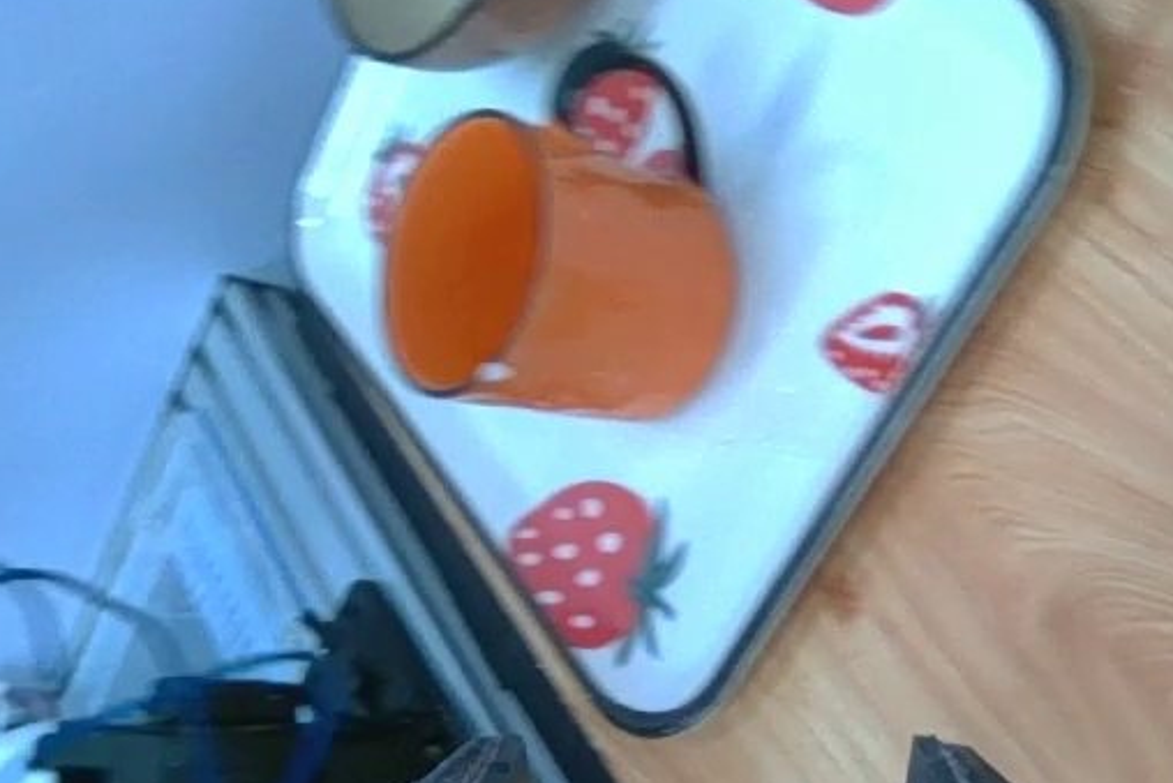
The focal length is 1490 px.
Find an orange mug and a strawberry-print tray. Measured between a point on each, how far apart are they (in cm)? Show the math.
Orange mug: pixel (559, 289), depth ≈ 43.8 cm
Strawberry-print tray: pixel (825, 65), depth ≈ 47.2 cm
Offset across the image ≈ 11.2 cm
Depth offset = 47.2 − 43.8 = 3.4 cm
Straight-line distance = √(offset across the image² + depth offset²) = √(11.2² + 3.4²) = 11.7 cm
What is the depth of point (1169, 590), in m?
0.384
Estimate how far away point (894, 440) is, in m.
0.434
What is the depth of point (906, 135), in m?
0.447
